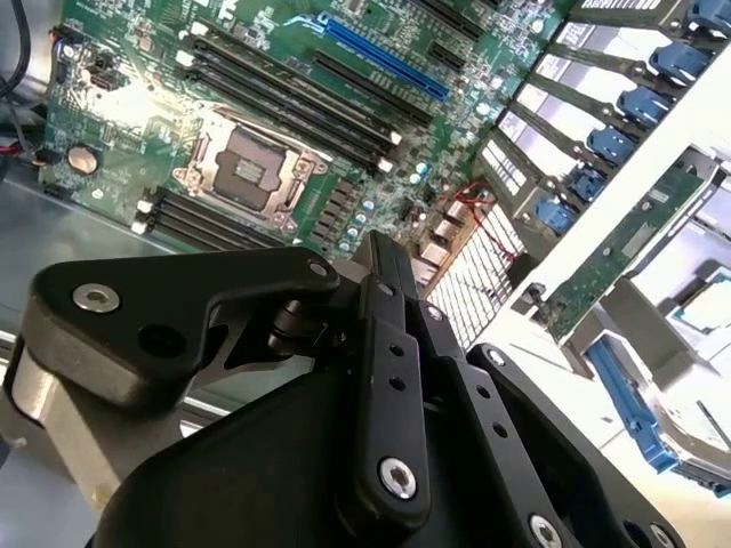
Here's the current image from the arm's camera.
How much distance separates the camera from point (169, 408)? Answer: 7.0 centimetres
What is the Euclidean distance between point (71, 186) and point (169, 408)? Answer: 35.2 centimetres
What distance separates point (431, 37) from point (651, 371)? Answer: 27.1 centimetres
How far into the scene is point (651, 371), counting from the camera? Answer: 30.9 centimetres
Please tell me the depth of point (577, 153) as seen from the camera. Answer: 22.3 centimetres
